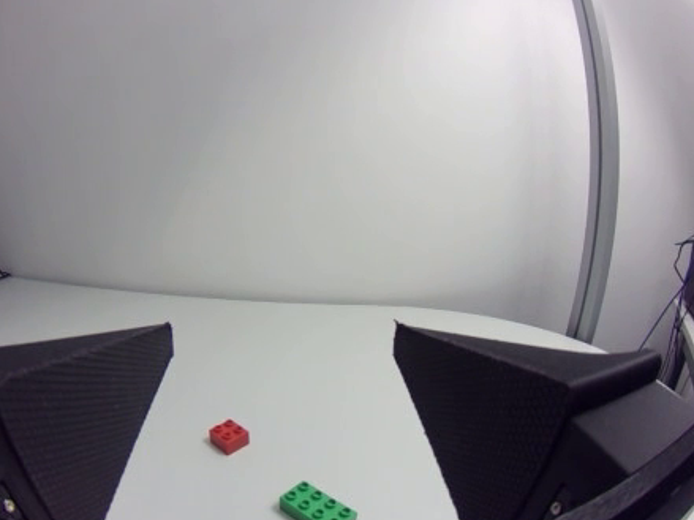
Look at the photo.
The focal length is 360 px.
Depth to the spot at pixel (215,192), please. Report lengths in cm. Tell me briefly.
74.5 cm from the camera.
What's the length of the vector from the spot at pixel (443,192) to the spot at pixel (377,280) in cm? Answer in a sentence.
The distance is about 25.2 cm.
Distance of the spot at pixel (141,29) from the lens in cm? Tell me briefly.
Around 62.0 cm.
